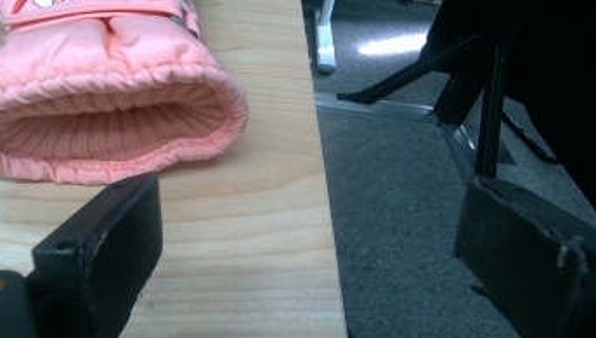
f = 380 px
> I'd like to know the distance between the pink glove at column 92, row 113 and the surface at column 480, row 328. Answer in inches. Round it.
Roughly 36 inches
> I'd like to know the distance between the surface at column 286, row 68 and the surface at column 302, row 293. Answer in inches. Round it.
Roughly 6 inches
> I'd like to know the distance between the surface at column 142, row 238 and the surface at column 515, row 153. Answer in inches. Round it.
Roughly 55 inches
> Need to know the nearer one: the surface at column 286, row 68 or the pink glove at column 92, row 113.
The pink glove at column 92, row 113
> What's the z-distance of the surface at column 200, row 156 from the camera? Answer in inches. Round it.
Roughly 6 inches
> How far is the surface at column 480, row 328 beyond the surface at column 142, row 238 as seen from the camera? Answer in inches. Round it.
Roughly 29 inches
